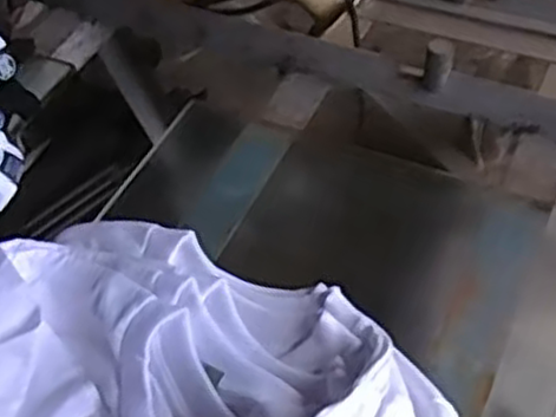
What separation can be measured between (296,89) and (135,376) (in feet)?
1.31

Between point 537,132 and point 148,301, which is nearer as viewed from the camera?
point 148,301

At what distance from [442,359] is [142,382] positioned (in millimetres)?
230

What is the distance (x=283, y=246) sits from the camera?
178.5 cm

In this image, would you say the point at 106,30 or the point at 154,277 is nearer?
the point at 154,277

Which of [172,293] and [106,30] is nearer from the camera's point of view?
[172,293]

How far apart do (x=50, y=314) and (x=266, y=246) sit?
3.734ft

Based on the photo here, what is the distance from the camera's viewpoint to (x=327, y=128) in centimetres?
176.8

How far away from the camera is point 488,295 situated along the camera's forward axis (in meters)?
0.70

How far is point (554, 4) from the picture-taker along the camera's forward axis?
2.964 feet

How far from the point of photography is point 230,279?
65.4 cm

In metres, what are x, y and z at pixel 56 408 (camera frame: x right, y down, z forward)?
(-0.157, 0.141, 0.610)

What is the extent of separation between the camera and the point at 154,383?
600 mm

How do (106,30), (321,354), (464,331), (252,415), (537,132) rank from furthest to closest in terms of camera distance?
(106,30) → (537,132) → (464,331) → (321,354) → (252,415)

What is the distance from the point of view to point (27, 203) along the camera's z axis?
169.8cm

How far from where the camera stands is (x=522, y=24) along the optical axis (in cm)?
91.8

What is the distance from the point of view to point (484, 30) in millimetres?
933

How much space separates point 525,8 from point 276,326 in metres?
0.50

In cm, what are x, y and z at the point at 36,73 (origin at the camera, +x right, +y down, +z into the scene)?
(-27.3, -15.2, 94.7)

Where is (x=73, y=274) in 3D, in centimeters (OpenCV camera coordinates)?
(-16.5, 5.3, 68.7)

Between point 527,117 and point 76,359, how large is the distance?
47.7 centimetres

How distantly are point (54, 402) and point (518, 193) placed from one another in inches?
16.98

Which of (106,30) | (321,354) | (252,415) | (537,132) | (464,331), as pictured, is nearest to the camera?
(252,415)
